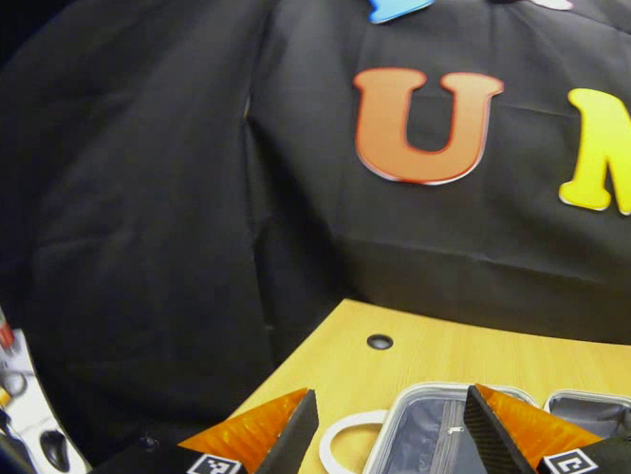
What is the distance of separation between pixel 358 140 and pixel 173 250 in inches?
18.42

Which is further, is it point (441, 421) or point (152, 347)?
point (152, 347)

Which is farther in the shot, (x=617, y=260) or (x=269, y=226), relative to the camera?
(x=269, y=226)

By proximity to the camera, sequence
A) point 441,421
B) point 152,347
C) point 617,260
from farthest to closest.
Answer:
point 152,347 → point 617,260 → point 441,421

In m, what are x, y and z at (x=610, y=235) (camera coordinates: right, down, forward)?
(0.554, -0.024, 0.370)

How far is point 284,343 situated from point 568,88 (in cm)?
98.7

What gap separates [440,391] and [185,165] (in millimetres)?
650

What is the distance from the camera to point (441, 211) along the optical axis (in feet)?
1.79

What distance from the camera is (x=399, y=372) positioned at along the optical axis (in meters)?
0.43

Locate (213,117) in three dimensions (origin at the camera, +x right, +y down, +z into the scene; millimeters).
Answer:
(-239, -293, 587)

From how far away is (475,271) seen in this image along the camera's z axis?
531 millimetres

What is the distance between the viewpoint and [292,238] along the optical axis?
714 mm

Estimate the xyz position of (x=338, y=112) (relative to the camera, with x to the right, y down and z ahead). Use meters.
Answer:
(0.033, -0.306, 0.605)

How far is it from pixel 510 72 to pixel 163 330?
3.174ft

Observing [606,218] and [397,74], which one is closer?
[606,218]

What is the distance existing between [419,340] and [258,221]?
0.46 m

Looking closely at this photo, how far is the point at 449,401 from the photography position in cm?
32.2

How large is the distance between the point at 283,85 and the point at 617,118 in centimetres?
70.8

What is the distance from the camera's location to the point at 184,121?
1.806 feet

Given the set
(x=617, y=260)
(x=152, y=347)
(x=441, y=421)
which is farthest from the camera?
(x=152, y=347)

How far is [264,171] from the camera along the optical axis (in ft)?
2.24

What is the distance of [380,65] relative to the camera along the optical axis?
54.7 centimetres

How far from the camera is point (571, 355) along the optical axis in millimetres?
391
